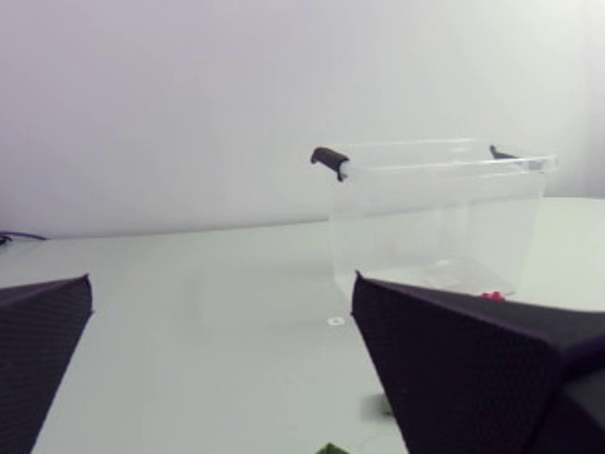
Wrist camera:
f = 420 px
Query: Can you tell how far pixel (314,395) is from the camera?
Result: about 0.349 meters
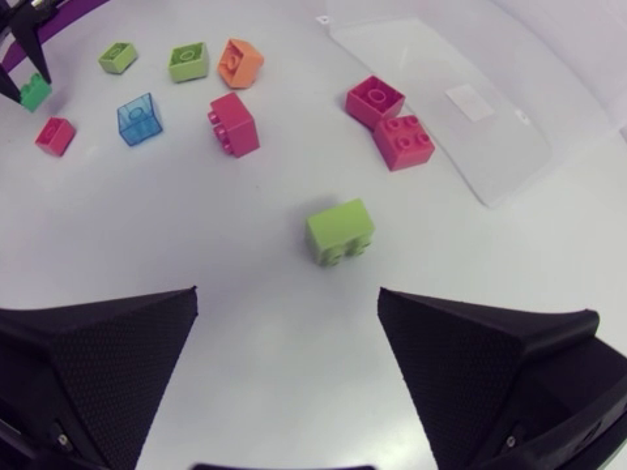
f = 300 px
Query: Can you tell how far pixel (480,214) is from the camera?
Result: about 0.191 meters
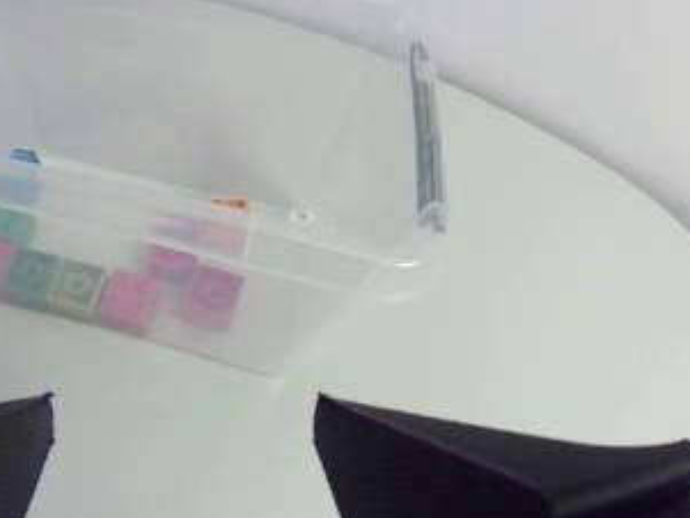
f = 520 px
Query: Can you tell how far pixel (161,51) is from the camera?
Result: about 0.299 meters
